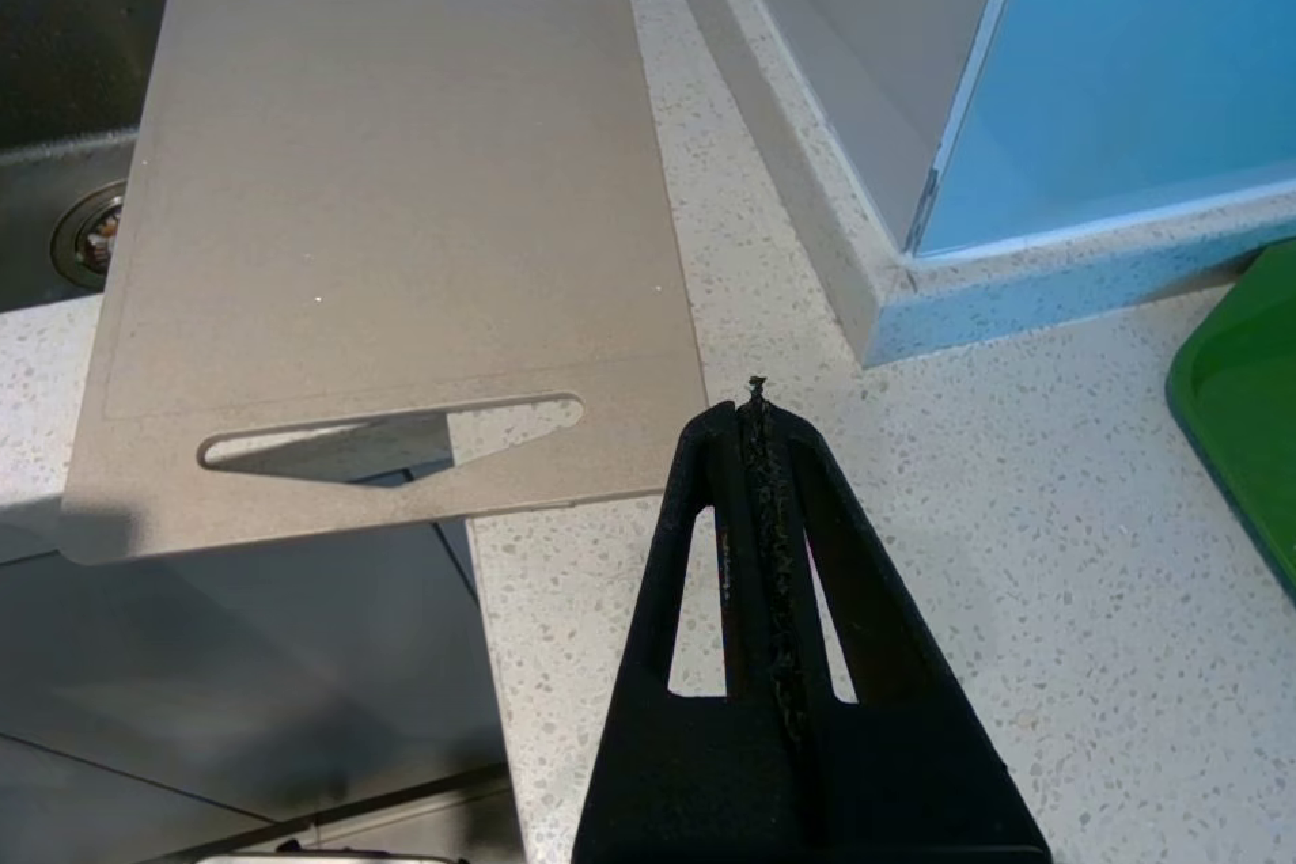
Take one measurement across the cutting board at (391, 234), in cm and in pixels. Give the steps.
Actual size ≈ 25.7 cm
Opposite edges: (111, 269), (668, 201)
Size in the image = √((668 - 111)² + (269 - 201)²) = 561 px
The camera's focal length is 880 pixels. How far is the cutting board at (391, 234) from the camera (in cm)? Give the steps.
Depth = focal length · actual size / size in the image = 880 · 25.7 / 561 = 40.3 cm
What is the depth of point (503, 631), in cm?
30.6
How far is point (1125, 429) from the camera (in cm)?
35.4
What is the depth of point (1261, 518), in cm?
32.0
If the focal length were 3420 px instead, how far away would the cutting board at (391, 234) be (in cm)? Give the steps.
Depth = focal length · actual size / size in the image = 3420 · 25.7 / 561 = 156.7 cm
